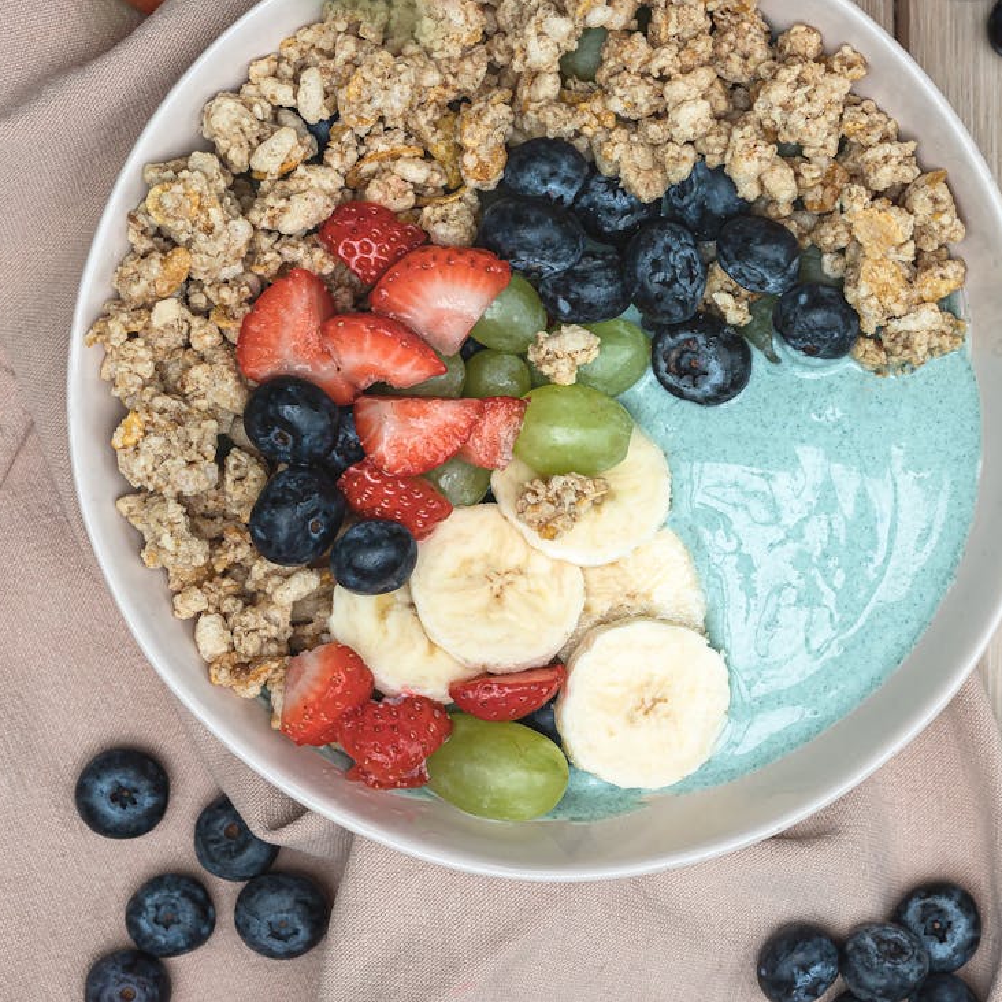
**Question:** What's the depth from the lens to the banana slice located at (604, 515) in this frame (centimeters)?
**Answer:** 37.0

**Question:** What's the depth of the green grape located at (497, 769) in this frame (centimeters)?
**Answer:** 36.4

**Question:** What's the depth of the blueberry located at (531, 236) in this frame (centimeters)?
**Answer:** 35.3

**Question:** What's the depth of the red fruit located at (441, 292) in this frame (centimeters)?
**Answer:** 35.6

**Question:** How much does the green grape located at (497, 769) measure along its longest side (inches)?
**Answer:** 1.0

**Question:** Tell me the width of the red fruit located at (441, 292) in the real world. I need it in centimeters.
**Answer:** 1.8

